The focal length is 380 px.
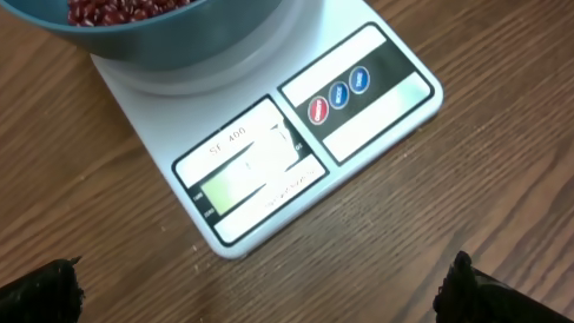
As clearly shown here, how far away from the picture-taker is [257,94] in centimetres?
21.3

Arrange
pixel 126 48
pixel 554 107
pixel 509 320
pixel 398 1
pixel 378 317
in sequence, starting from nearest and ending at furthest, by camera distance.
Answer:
1. pixel 509 320
2. pixel 126 48
3. pixel 378 317
4. pixel 554 107
5. pixel 398 1

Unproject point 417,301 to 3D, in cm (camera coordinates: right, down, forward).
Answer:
(6.5, 6.9, 19.6)

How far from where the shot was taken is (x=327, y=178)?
0.203 m

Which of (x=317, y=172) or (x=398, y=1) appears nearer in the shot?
(x=317, y=172)

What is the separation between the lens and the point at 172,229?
0.219 metres

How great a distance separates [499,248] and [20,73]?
32.3cm

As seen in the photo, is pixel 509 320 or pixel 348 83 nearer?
pixel 509 320

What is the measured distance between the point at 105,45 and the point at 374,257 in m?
0.163

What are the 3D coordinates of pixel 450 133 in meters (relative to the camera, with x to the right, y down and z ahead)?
(0.091, -0.016, 0.218)

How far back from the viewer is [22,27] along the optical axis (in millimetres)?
273

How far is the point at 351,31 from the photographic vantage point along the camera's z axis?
218 millimetres

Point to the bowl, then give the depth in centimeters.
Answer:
(183, 34), 15.4 centimeters

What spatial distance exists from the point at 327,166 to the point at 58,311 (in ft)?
0.468

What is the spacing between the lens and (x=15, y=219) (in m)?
0.231

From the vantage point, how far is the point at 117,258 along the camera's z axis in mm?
217

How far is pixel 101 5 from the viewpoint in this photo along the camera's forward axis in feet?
0.651

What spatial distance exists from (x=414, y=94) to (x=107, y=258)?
0.643 feet
